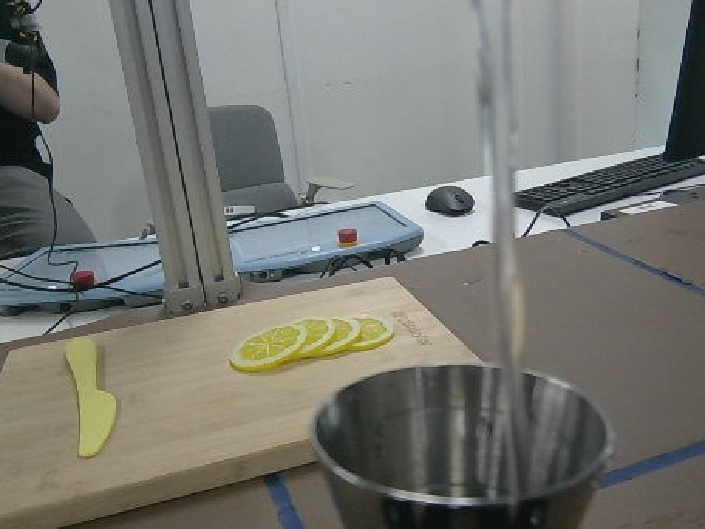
Hey, which is nearer the camera, the spot at pixel (361,511) or the spot at pixel (599,317)?
The spot at pixel (361,511)

Would you say the jigger at (463,501) is behind the spot at pixel (402,466), depth-wise, from the camera's view?
Nope

Depth-wise, which is further back, the spot at pixel (645,522) or the spot at pixel (288,214)?
The spot at pixel (288,214)

I'm checking: the spot at pixel (614,317) further than 790 mm from the camera?
Nope

